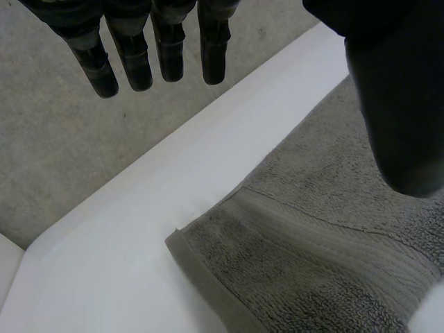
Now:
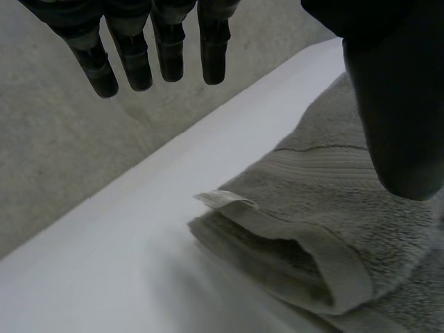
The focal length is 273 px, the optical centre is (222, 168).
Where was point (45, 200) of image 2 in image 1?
[128, 139]
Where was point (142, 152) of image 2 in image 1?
[209, 97]
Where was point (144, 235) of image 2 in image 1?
[239, 154]
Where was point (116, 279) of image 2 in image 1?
[223, 185]
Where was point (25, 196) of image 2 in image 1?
[113, 136]
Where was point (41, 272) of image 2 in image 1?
[145, 191]
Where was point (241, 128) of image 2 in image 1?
[314, 64]
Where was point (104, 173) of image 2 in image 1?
[176, 116]
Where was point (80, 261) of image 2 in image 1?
[180, 179]
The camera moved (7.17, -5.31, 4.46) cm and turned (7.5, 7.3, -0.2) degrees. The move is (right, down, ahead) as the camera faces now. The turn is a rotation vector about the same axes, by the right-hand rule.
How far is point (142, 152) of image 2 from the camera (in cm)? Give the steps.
In image 1: (209, 97)
Lens distortion: small
Without the rotation = (209, 97) rotated by (-7.5, -7.3, 0.2) degrees = (175, 133)
Disparity in x = 175 − 142 = 33 px
Pixels from centre = 175 − 222 = -47 px
Depth = (focal length × move right − pixels from centre × move ahead) ÷ disparity = (273 × 7.17 − (-47) × 4.46) ÷ 33 = (1957.41 − (-209.62)) ÷ 33 = 2167.03 ÷ 33 = 65.7 cm
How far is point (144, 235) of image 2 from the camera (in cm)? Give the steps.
In image 1: (239, 154)
Lens distortion: small
Without the rotation = (239, 154) rotated by (-7.5, -7.3, 0.2) degrees = (204, 190)
Disparity in x = 204 − 144 = 60 px
Pixels from centre = 204 − 222 = -18 px
Depth = (focal length × move right − pixels from centre × move ahead) ÷ disparity = (273 × 7.17 − (-18) × 4.46) ÷ 60 = (1957.41 − (-80.28)) ÷ 60 = 2037.69 ÷ 60 = 34.0 cm
